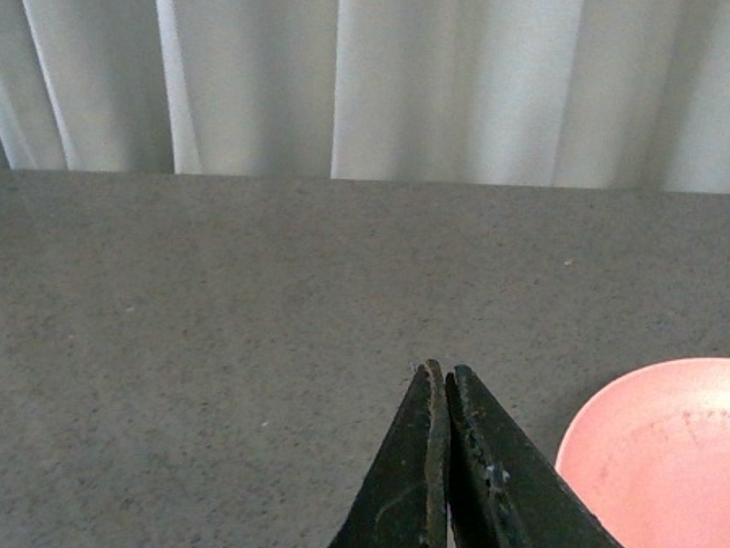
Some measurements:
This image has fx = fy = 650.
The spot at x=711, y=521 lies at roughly 32.0cm from the camera.
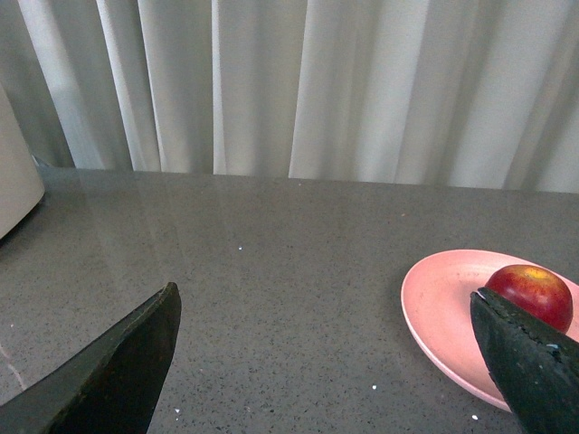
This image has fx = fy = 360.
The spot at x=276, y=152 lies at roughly 72.0cm from the camera.
